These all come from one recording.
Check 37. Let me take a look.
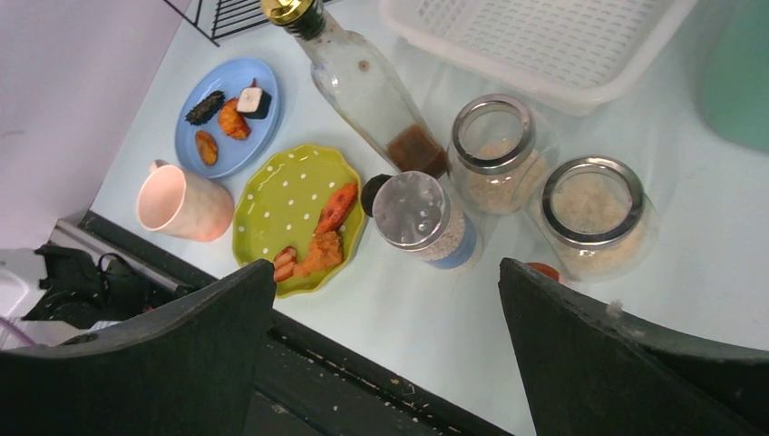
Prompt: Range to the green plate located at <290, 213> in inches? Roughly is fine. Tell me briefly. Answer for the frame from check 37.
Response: About 20 inches.

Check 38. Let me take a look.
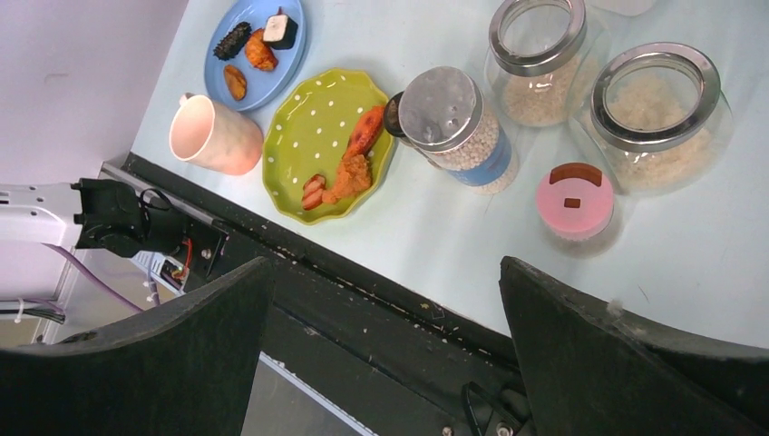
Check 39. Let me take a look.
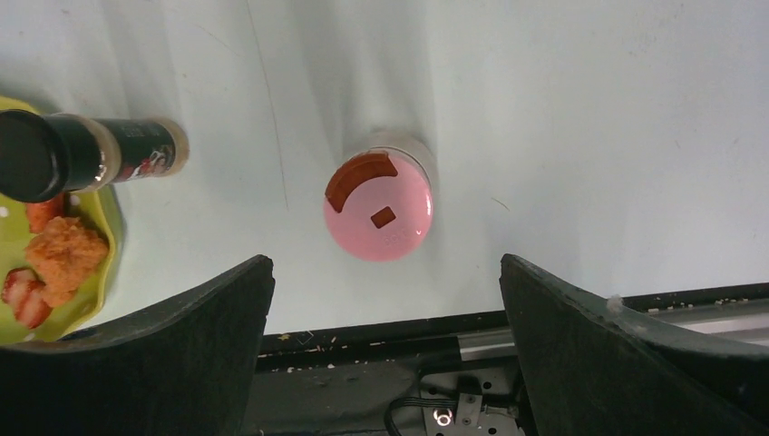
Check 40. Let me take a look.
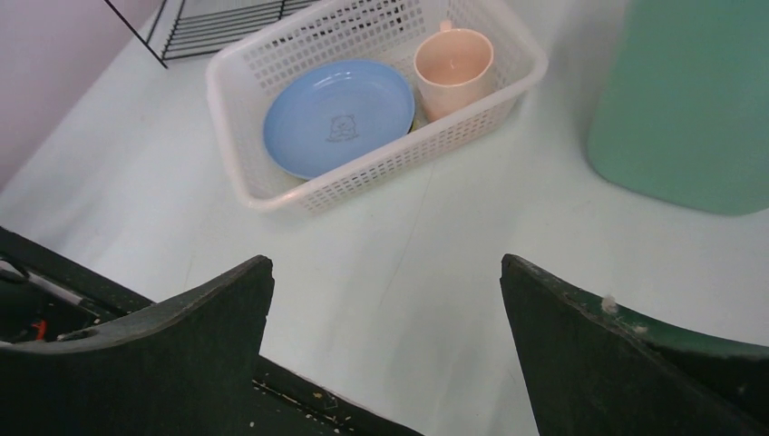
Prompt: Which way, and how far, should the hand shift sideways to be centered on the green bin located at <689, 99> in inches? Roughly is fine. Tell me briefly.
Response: About 9 inches right, I think.

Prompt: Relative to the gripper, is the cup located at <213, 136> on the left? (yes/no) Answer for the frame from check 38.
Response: Yes

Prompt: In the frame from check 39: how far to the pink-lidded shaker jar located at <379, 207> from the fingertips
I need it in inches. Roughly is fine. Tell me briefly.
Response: Looks like 1 inch.

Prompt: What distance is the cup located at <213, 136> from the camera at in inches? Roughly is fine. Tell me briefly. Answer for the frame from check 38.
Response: Somewhere near 19 inches.

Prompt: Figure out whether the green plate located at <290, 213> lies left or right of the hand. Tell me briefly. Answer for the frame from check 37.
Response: Left!

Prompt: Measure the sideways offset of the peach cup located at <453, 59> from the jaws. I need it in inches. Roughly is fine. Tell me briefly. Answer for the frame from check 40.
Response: Probably 3 inches right.

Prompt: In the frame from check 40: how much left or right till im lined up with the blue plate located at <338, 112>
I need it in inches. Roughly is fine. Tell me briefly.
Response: Something like 3 inches left.

